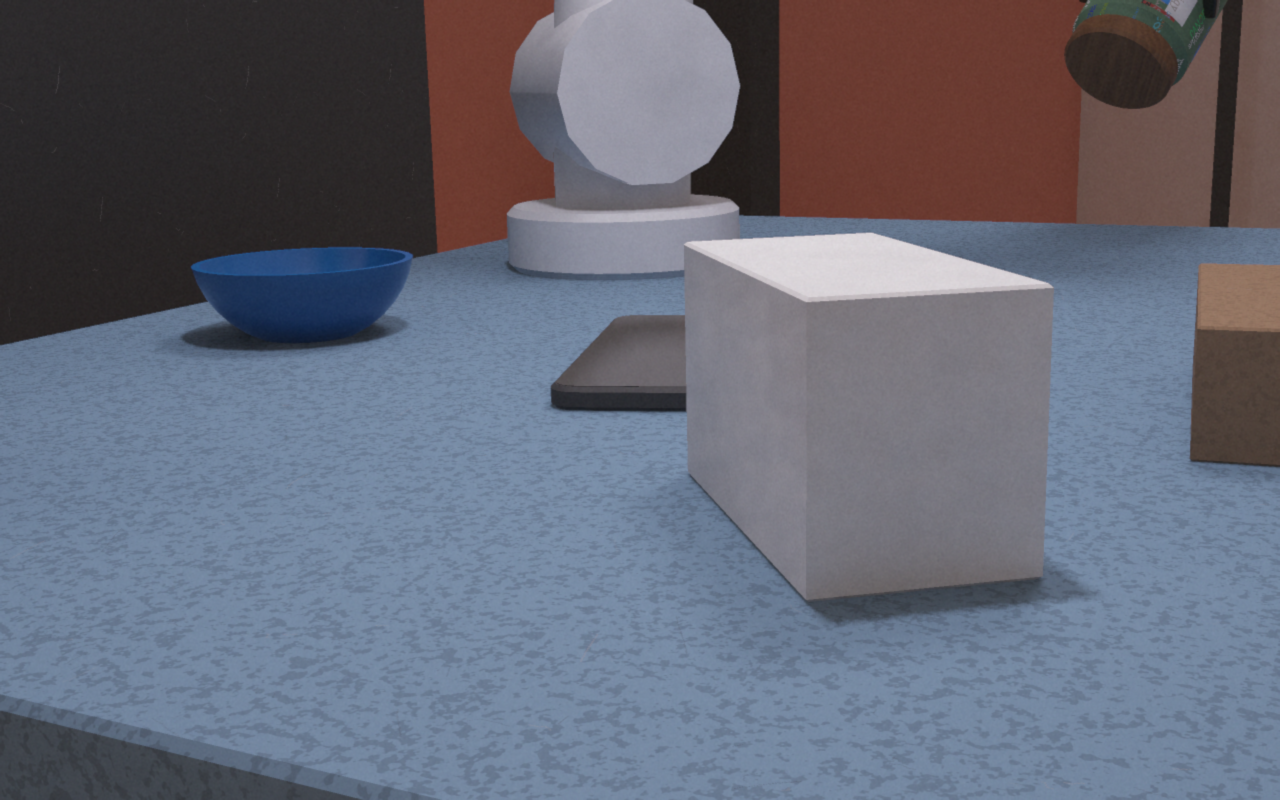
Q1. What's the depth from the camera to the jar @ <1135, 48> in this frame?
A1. approx. 870 mm

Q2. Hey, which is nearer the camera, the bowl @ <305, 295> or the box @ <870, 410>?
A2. the box

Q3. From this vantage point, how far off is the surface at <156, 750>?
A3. approx. 249 mm

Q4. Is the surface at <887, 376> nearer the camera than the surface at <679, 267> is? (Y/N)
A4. Y

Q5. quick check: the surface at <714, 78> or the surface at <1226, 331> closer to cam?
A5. the surface at <1226, 331>

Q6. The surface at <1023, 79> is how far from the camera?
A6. approx. 4013 mm

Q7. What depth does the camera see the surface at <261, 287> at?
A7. approx. 585 mm

